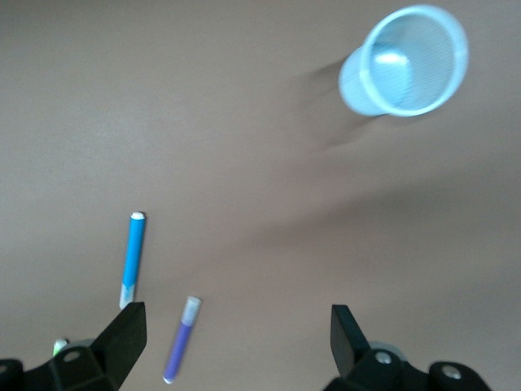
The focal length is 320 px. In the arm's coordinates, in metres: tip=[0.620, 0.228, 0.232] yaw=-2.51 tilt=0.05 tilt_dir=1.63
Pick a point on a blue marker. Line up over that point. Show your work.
Blue marker: pixel (132, 258)
Going straight down, the gripper lands at: (257, 213)
Error right in the picture ~ -0.162 m
Error up in the picture ~ -0.057 m
Picture right, in the arm's axes = (cos(yaw), sin(yaw)) = (cos(-2.51), sin(-2.51)) = (-0.807, -0.590)
Picture up, in the arm's axes = (-sin(yaw), cos(yaw)) = (0.590, -0.807)
Move = error right * picture right + error up * picture up = -0.162 * (-0.807, -0.590) + (-0.057) * (0.590, -0.807) = (0.097, 0.142) m
Target = tip + move = (0.620, 0.228) + (0.097, 0.142) = (0.717, 0.370) m
Distance to move = sqrt(0.097**2 + 0.142**2) = 0.172 m
Lined up already (within 0.02 m)? 0.172 >= 0.02, so no
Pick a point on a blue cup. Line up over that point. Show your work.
Blue cup: pixel (407, 63)
Going straight down, the gripper lands at: (257, 213)
Error right in the picture ~ 0.174 m
Error up in the picture ~ 0.176 m
Picture right, in the arm's axes = (cos(yaw), sin(yaw)) = (cos(-2.51), sin(-2.51)) = (-0.807, -0.590)
Picture up, in the arm's axes = (-sin(yaw), cos(yaw)) = (0.590, -0.807)
Move = error right * picture right + error up * picture up = 0.174 * (-0.807, -0.590) + 0.176 * (0.590, -0.807) = (-0.037, -0.245) m
Target = tip + move = (0.620, 0.228) + (-0.037, -0.245) = (0.583, -0.017) m
Distance to move = sqrt((-0.037)**2 + (-0.245)**2) = 0.248 m
Lined up already (within 0.02 m)? 0.248 >= 0.02, so no
